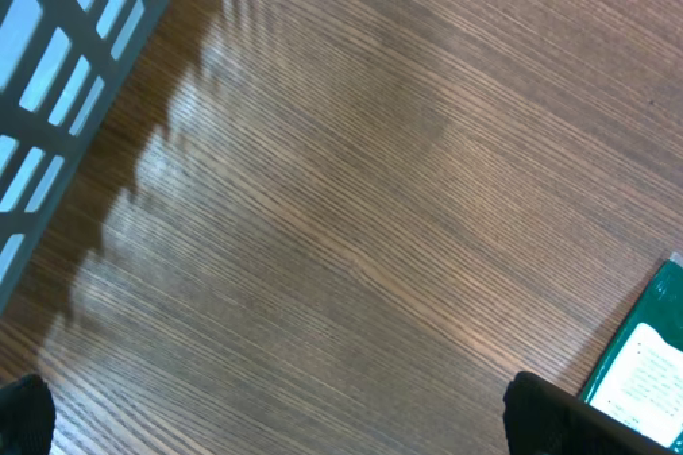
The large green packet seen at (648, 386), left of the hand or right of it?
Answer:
Right, as far as I can tell.
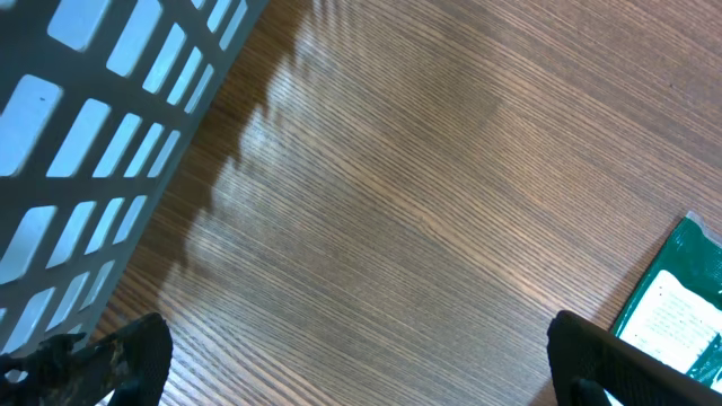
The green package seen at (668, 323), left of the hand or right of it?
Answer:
Right, as far as I can tell.
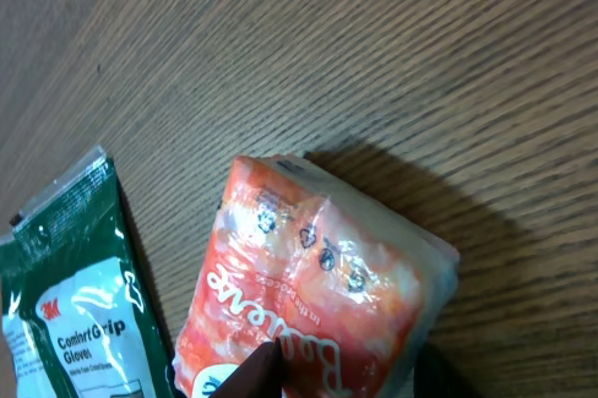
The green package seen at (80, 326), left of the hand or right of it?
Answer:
Left, as far as I can tell.
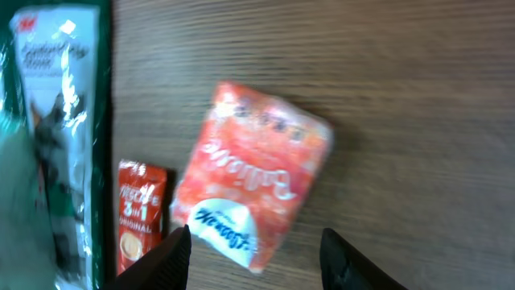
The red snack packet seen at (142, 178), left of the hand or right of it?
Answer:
Left, as far as I can tell.
